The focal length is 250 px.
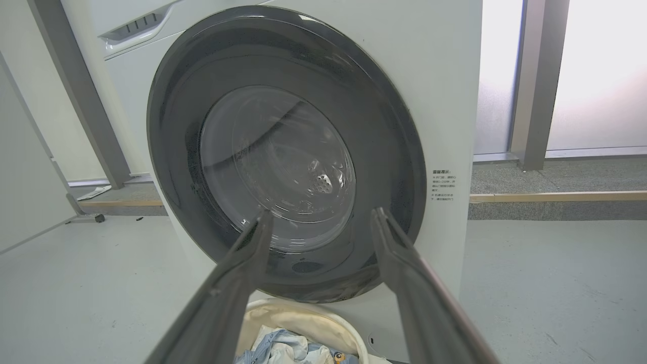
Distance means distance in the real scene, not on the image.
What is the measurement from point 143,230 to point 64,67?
1209 millimetres

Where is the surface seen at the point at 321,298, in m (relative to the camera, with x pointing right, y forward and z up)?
(0.000, 0.458, -0.217)

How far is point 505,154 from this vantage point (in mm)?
1200

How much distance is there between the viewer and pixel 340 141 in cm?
37.4

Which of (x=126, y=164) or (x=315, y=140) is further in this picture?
(x=126, y=164)

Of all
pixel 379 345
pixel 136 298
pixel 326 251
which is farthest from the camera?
pixel 136 298

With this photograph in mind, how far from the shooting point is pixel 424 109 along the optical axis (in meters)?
0.324

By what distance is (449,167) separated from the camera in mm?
342

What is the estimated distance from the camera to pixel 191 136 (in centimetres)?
45.0

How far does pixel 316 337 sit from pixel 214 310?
520mm

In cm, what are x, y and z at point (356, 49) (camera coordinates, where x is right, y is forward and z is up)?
(4.0, 28.4, 15.0)

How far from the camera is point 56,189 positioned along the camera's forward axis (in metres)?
1.488

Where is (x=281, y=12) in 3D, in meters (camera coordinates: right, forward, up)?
(-0.048, 0.297, 0.203)

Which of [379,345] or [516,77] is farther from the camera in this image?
[516,77]

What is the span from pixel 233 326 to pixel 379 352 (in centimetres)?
59.5

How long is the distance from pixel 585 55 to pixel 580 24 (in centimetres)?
12.9

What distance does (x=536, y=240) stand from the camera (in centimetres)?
86.1

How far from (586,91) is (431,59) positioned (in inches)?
50.07

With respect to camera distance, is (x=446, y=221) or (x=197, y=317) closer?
(x=197, y=317)

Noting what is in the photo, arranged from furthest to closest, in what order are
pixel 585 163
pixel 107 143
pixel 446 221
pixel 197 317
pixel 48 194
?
pixel 107 143, pixel 48 194, pixel 585 163, pixel 446 221, pixel 197 317

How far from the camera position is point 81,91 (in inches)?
64.28

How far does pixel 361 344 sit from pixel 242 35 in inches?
19.79

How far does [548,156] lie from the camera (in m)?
1.111
